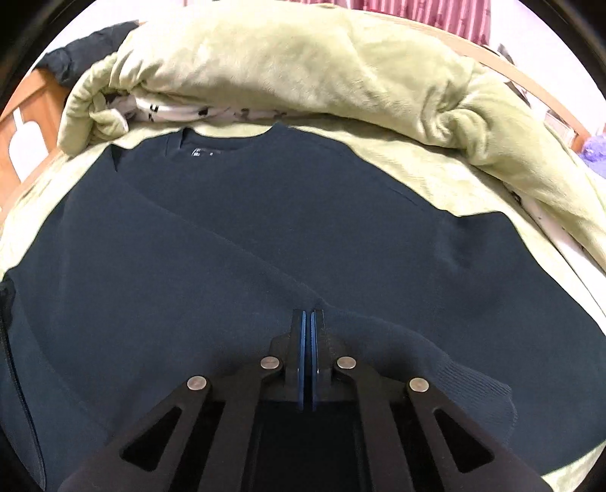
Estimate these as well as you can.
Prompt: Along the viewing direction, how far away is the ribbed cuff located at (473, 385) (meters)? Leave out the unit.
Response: 0.091

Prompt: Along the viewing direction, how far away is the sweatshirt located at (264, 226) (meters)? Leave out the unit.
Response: 0.168

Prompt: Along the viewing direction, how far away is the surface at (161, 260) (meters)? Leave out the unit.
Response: 0.149

